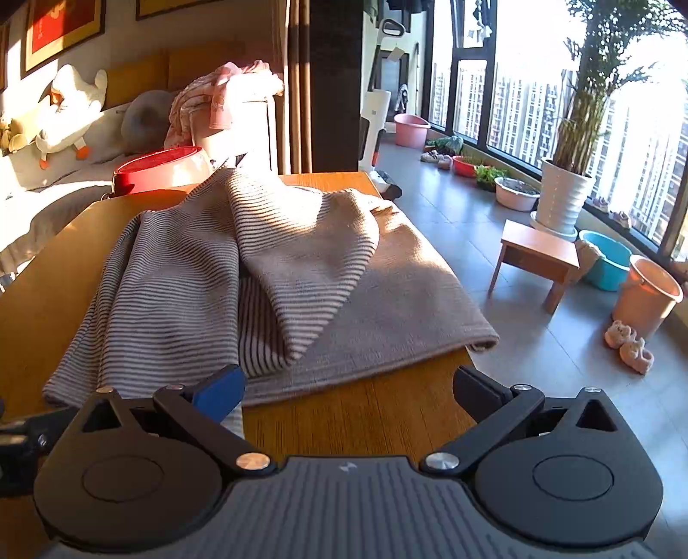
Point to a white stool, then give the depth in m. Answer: I can't find the white stool in this picture.
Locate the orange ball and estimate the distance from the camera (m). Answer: There isn't an orange ball in this view.
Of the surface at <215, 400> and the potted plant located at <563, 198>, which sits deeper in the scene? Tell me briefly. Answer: The potted plant located at <563, 198> is farther.
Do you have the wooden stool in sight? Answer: yes
